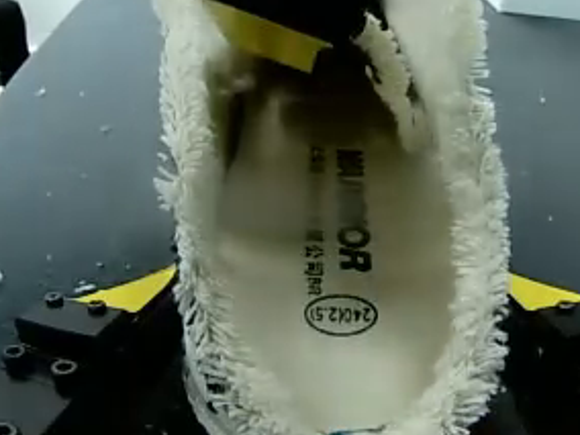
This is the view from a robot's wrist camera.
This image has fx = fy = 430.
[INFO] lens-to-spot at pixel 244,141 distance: 14.0 centimeters
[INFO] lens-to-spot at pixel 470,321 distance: 7.6 centimeters
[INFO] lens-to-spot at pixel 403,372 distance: 9.0 centimeters
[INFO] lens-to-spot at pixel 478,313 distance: 7.6 centimeters
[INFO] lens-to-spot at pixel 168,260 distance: 14.0 centimeters
